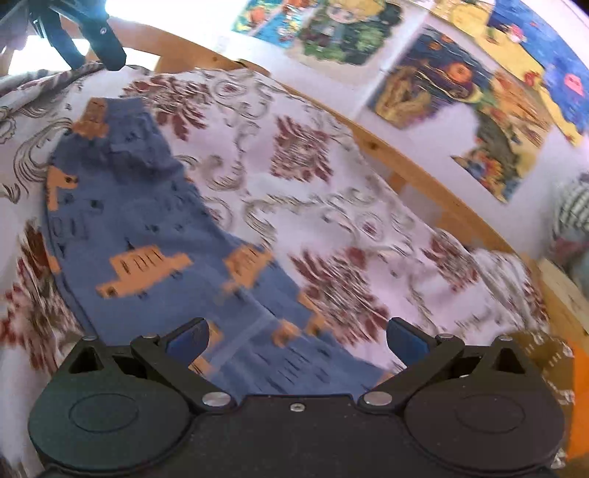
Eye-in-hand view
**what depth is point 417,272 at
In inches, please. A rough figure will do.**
17 in.

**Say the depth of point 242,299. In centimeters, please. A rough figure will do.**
22 cm.

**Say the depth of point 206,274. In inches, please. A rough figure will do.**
10 in.

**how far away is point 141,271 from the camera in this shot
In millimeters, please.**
197 mm.

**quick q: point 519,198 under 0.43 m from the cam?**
No.

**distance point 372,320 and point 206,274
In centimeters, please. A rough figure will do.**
21 cm.

